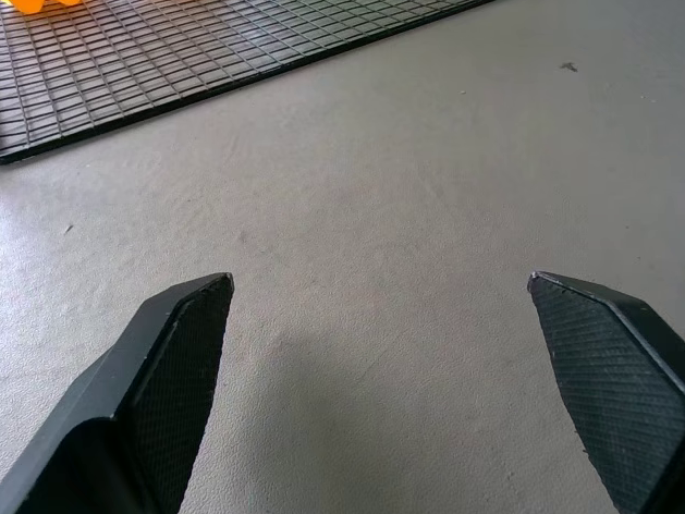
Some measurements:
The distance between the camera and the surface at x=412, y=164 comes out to 0.167 m.
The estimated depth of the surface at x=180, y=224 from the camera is 0.147 m.
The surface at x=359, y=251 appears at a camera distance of 0.138 m.
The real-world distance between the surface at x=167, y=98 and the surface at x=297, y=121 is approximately 0.065 m.
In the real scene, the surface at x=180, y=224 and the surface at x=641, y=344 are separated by 0.132 m, point to point.
